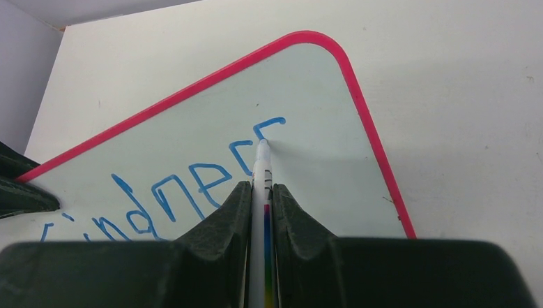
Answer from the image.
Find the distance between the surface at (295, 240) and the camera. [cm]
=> Somewhere near 7.8 centimeters.
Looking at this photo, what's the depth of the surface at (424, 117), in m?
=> Roughly 0.329 meters.
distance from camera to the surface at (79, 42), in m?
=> The depth is 0.642 meters.
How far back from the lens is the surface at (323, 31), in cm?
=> Looks like 40.8 centimeters.
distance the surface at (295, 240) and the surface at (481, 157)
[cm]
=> About 29.9 centimeters apart.
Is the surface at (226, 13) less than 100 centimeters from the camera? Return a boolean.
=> true
